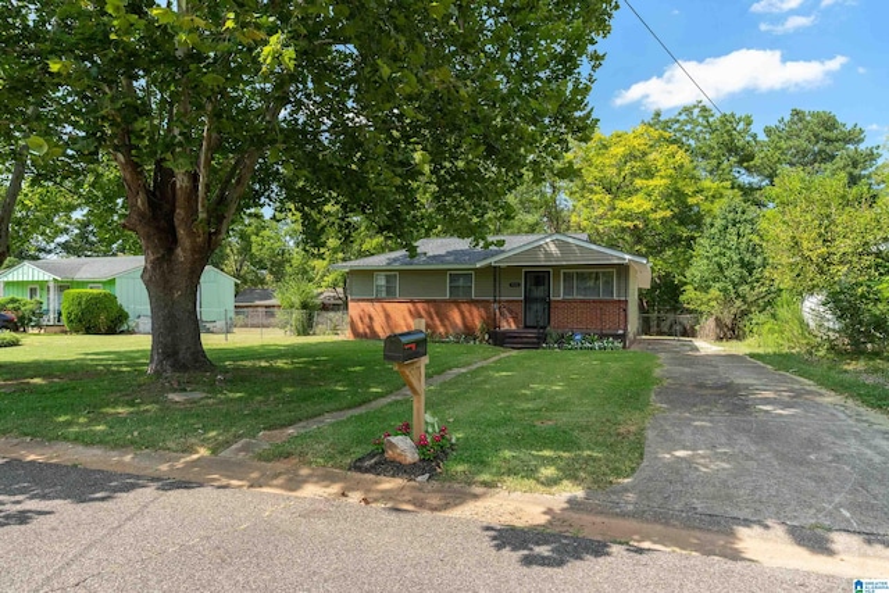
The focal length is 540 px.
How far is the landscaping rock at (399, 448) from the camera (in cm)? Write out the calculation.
Endpoints: (384, 450), (418, 450)
Physical size ≈ 31.1 cm
Size in pixels = 418 - 384 = 34 px
Distance from the camera = focal length × physical size / size in pixels = 540 × 31.1 / 34 = 493.9 cm
